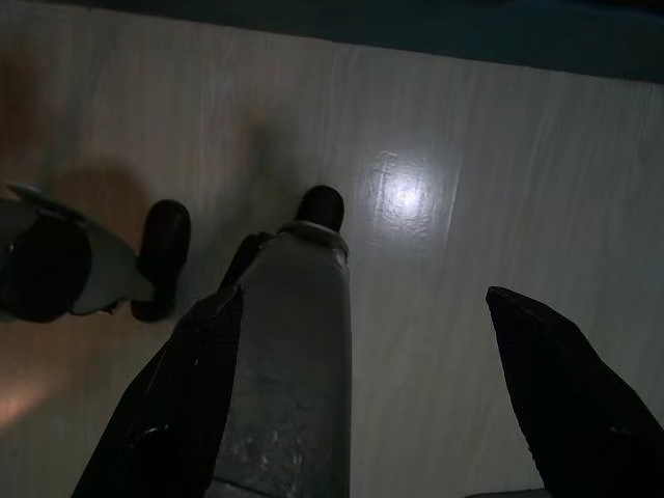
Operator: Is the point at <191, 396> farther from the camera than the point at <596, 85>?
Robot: No.
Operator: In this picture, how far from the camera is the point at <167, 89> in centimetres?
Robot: Close to 60.8 cm.
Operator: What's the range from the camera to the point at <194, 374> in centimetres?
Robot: Its depth is about 7.5 cm.
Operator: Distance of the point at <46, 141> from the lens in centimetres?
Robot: 61.9 cm from the camera.
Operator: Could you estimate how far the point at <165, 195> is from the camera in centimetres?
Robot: It's roughly 63.0 cm from the lens.
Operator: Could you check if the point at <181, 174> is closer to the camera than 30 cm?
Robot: No.
